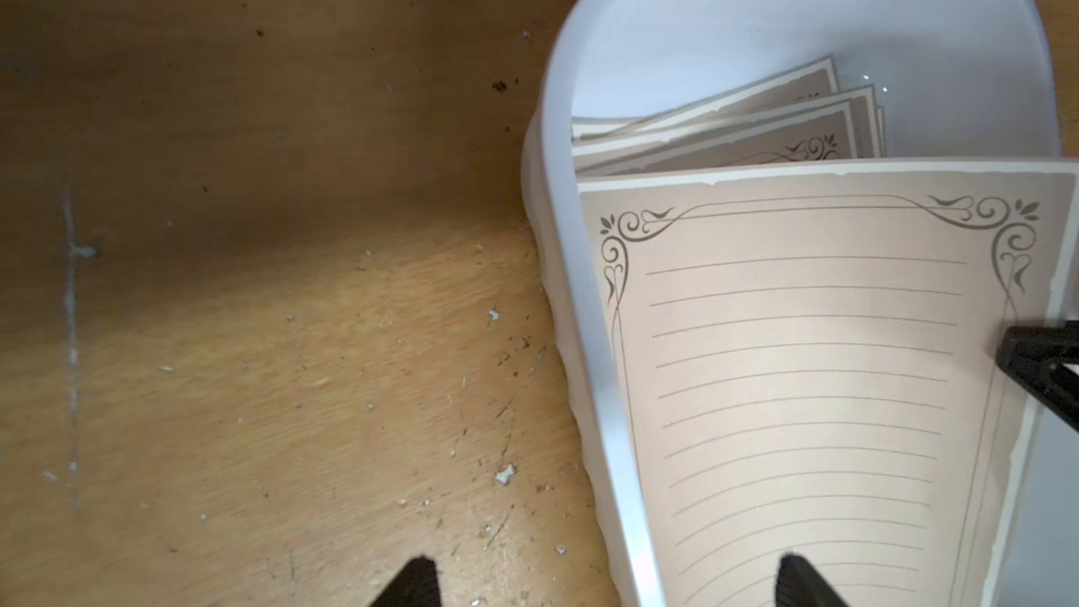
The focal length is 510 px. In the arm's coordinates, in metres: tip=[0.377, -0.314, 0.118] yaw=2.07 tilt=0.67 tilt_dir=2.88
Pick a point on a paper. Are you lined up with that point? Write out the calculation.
Paper: pixel (813, 294)
Spot straight below the gripper: (464, 442)
Offset right in the image ≈ 0.126 m
Offset up in the image ≈ 0.049 m
Image right, in the arm's axes = (cos(yaw), sin(yaw)) = (cos(2.07), sin(2.07)) = (-0.479, 0.878)
Image up, in the arm's axes = (-sin(yaw), cos(yaw)) = (-0.878, -0.479)
Move = offset right × image right + offset up × image up = 0.126 × (-0.479, 0.878) + 0.049 × (-0.878, -0.479) = (-0.103, 0.087) m
Goal = tip + move = (0.377, -0.314) + (-0.103, 0.087) = (0.274, -0.227) m
Distance to move = √((-0.103)² + 0.087²) = 0.135 m
Lined up (within 0.02 m)? 0.135 ≥ 0.02, so no
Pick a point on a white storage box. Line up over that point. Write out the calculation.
White storage box: pixel (692, 22)
Spot straight below the gripper: (464, 442)
Offset right in the image ≈ 0.058 m
Offset up in the image ≈ 0.129 m
Image right, in the arm's axes = (cos(yaw), sin(yaw)) = (cos(2.07), sin(2.07)) = (-0.479, 0.878)
Image up, in the arm's axes = (-sin(yaw), cos(yaw)) = (-0.878, -0.479)
Move = offset right × image right + offset up × image up = 0.058 × (-0.479, 0.878) + 0.129 × (-0.878, -0.479) = (-0.141, -0.011) m
Goal = tip + move = (0.377, -0.314) + (-0.141, -0.011) = (0.236, -0.325) m
Distance to move = √((-0.141)² + (-0.011)²) = 0.141 m
Lined up already (within 0.02 m)? 0.141 ≥ 0.02, so no
